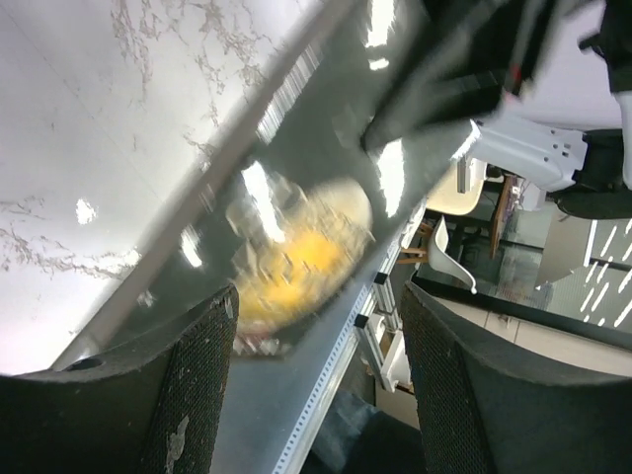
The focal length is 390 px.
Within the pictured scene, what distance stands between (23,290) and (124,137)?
0.132 meters

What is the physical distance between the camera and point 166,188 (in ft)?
1.138

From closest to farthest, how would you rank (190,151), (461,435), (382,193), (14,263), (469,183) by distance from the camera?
(461,435) → (382,193) → (14,263) → (190,151) → (469,183)

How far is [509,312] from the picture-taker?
394.0cm

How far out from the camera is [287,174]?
0.182m

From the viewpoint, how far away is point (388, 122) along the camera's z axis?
187 mm

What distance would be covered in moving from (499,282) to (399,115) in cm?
423.0

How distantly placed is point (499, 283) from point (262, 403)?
12.867 feet

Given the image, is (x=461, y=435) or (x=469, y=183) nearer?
(x=461, y=435)

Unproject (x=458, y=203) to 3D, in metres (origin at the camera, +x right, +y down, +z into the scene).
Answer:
(0.596, -0.150, 1.683)

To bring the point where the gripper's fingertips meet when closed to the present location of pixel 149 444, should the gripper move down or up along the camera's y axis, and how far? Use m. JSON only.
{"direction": "down", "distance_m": 0.021}

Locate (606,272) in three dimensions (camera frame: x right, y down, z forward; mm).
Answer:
(2607, 309, 3497)

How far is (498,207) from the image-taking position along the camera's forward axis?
327.6cm

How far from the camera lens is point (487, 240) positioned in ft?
13.113

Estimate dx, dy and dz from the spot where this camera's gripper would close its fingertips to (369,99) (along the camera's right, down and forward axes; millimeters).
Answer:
(24, -85, 34)

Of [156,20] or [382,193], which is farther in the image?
[156,20]

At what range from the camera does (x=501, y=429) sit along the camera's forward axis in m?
0.063

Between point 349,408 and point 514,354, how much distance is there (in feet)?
3.576

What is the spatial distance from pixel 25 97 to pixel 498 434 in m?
0.303

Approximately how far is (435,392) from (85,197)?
0.938ft

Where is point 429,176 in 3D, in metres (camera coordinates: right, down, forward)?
(0.067, -0.039, 0.240)

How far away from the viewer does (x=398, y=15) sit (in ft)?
0.569

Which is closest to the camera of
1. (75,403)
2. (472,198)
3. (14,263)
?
(75,403)

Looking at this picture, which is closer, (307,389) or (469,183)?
(307,389)

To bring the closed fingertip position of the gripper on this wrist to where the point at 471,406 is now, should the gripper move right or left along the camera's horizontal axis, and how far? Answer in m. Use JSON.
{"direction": "right", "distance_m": 0.031}

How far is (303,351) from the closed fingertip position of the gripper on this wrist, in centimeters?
53.0

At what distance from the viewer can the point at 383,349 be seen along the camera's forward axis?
1001 millimetres
